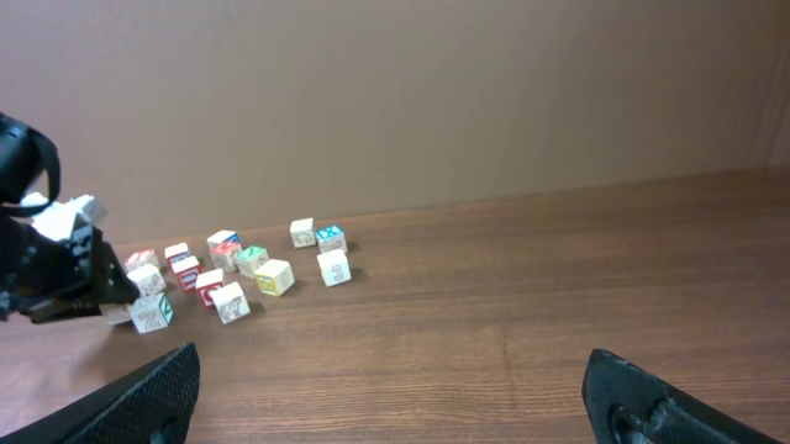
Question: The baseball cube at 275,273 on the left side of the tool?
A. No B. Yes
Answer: B. Yes

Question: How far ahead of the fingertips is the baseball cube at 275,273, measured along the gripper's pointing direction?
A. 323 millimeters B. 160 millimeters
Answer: A. 323 millimeters

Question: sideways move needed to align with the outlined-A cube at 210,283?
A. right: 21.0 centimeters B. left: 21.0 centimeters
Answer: B. left: 21.0 centimeters

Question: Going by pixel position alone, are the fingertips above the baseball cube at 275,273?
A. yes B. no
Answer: B. no

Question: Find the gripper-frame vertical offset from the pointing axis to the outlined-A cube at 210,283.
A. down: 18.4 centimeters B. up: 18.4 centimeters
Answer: A. down: 18.4 centimeters

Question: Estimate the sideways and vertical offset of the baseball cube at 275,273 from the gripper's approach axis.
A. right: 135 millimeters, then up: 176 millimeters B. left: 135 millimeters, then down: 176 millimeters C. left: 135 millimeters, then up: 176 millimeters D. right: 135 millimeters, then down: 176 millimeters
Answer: B. left: 135 millimeters, then down: 176 millimeters

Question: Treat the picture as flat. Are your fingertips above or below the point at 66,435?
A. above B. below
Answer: A. above

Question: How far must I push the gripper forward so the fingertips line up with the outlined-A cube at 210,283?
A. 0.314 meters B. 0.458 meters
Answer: A. 0.314 meters

